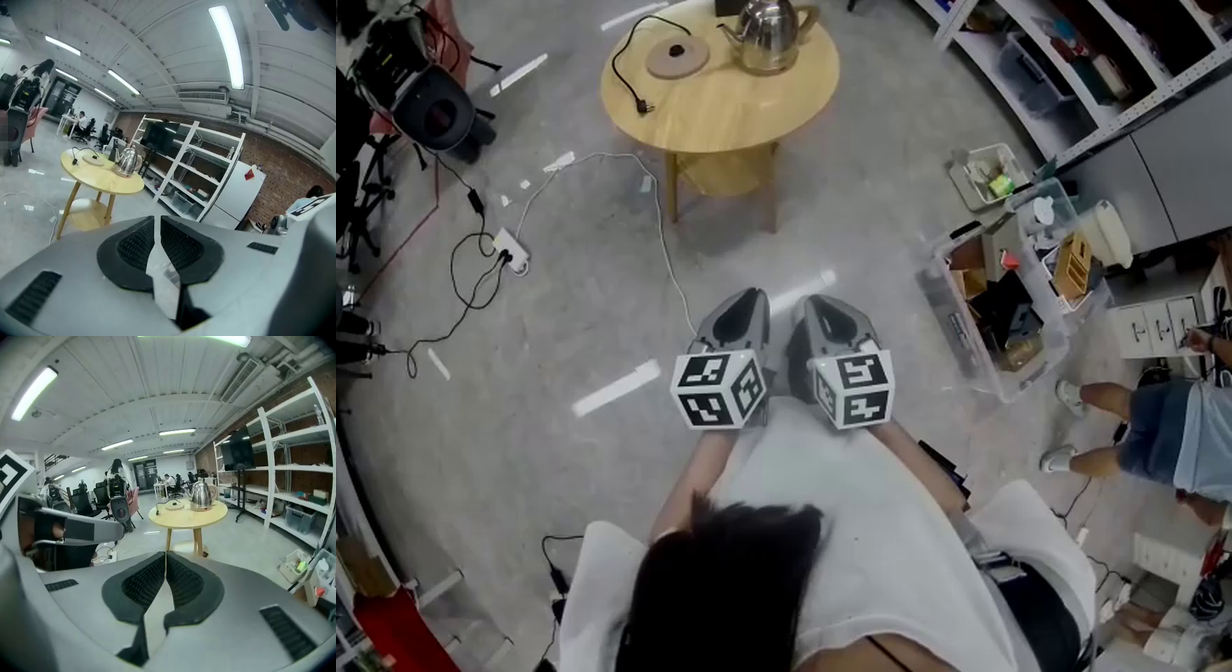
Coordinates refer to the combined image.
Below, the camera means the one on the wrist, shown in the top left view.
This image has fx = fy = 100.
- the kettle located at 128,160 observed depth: 0.6m
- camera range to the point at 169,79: 2.0m
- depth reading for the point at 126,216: 1.2m
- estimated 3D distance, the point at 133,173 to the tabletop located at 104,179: 0.4m
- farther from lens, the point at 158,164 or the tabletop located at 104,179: the point at 158,164
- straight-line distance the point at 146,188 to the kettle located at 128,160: 2.1m
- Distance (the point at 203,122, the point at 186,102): 0.8m
